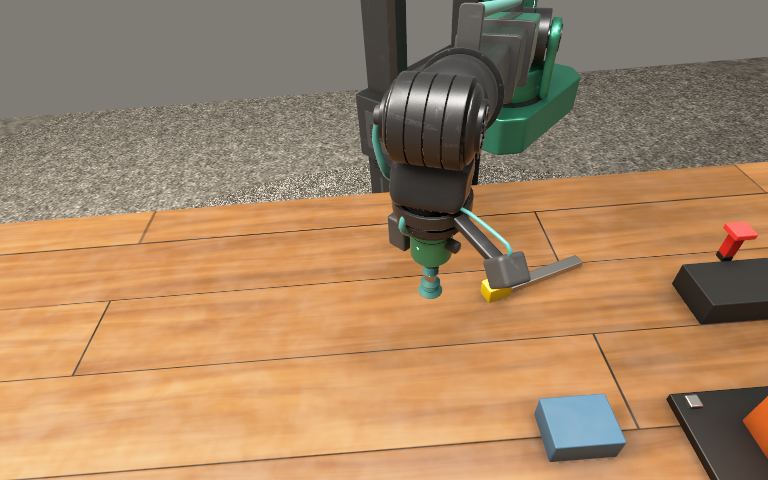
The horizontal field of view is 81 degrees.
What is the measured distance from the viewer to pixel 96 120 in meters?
3.151

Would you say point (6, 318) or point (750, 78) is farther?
point (750, 78)

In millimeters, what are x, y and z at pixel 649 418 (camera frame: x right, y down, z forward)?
(329, 221, 555)

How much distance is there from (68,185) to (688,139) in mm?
3534

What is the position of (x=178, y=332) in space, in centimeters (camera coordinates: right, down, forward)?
(-31.8, 14.3, 69.5)

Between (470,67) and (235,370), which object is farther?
(235,370)

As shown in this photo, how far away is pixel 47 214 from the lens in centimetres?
237.2

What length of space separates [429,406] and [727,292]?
0.452 metres

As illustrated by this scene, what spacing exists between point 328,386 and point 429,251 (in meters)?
0.307

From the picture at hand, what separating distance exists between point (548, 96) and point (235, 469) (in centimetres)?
97.2

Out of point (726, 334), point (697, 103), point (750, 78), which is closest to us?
point (726, 334)

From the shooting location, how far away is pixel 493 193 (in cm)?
90.4

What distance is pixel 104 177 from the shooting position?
2604 mm

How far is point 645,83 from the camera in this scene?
10.083 ft

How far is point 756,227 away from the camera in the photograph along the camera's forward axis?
0.789 metres

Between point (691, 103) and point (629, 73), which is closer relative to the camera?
point (691, 103)

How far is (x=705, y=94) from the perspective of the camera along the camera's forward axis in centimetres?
291.0

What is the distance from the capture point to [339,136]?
2.790 m

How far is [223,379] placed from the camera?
630mm

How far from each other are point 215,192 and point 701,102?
301.1 centimetres

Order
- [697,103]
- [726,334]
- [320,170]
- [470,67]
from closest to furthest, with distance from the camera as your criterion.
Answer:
[470,67]
[726,334]
[320,170]
[697,103]

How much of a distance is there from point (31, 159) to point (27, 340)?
2.753 metres

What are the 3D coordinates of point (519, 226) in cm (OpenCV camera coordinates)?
(25.0, -2.5, 82.7)
